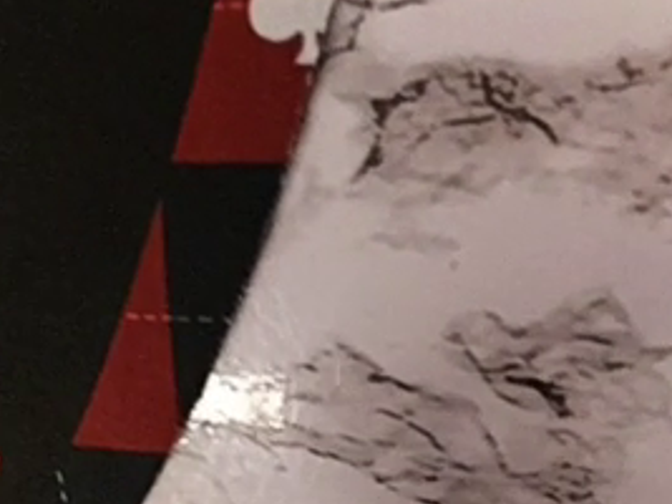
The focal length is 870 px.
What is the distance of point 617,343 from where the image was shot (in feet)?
0.37

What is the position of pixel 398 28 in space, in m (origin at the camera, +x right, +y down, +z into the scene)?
(0.008, -0.029, 0.109)

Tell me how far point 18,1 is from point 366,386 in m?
0.07

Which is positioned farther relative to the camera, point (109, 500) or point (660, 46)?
point (109, 500)

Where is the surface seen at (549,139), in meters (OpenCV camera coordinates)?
(0.027, -0.015, 0.109)

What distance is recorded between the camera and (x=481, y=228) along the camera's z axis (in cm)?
11.3

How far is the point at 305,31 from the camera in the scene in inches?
4.29

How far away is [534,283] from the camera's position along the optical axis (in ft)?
0.37

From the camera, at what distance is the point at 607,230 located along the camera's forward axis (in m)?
0.11

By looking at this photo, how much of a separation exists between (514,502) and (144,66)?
0.08 metres

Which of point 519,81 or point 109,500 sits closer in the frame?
point 519,81

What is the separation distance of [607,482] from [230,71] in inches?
3.08

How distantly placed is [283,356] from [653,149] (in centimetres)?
5.8

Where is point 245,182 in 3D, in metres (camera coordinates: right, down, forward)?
(-0.012, -0.009, 0.115)

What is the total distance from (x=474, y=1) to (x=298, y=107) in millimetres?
26

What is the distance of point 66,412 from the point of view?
128 mm

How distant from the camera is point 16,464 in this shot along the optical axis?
0.434ft

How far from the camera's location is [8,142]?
11.9 centimetres

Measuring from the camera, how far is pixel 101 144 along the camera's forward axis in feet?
0.38
